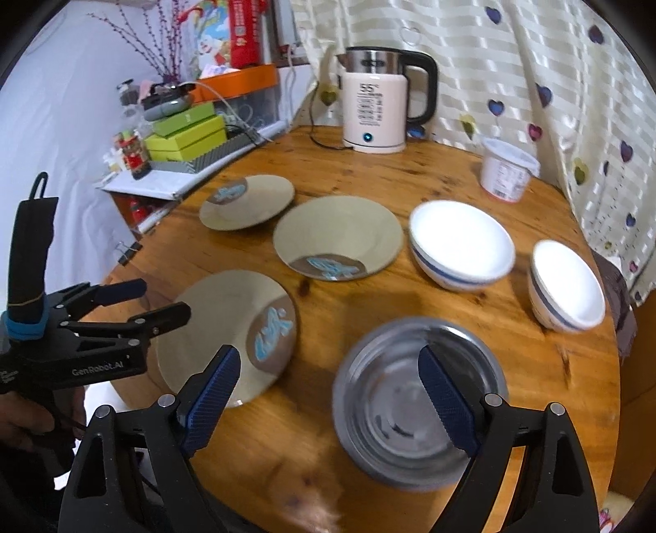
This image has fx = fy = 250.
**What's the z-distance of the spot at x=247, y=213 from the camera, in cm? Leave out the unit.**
35.2

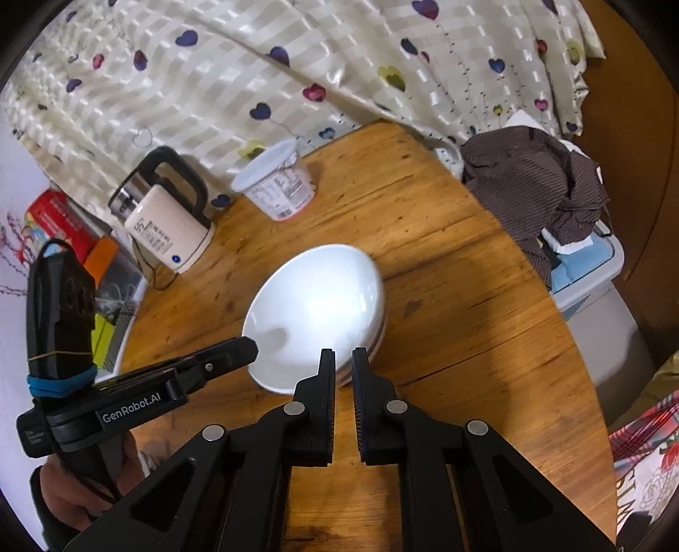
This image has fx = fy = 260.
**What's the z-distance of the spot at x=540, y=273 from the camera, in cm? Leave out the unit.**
41.8

